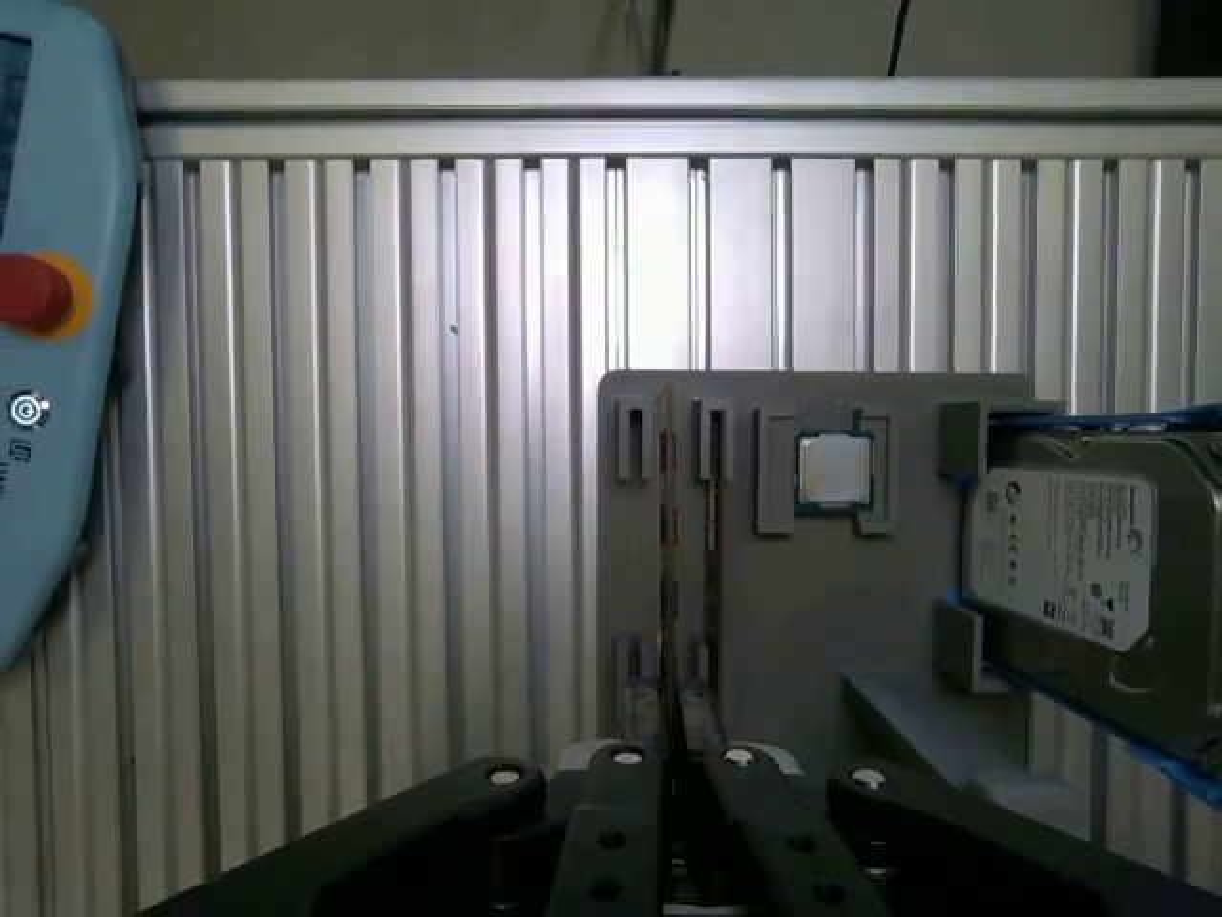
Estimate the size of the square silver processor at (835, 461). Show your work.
True size ≈ 3.4 cm
Endpoints: (835, 432), (835, 509)
Apparent size = 509 - 432 = 77 px
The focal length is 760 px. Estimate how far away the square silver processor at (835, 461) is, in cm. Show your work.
Distance from the camera = focal length · true size / apparent size = 760 · 3.4 / 77 = 33.6 cm
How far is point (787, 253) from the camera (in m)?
0.351
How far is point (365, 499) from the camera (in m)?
0.354
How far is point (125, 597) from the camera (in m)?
0.355
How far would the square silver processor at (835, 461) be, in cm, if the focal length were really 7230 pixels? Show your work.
Distance from the camera = focal length · true size / apparent size = 7230 · 3.4 / 77 = 319.2 cm
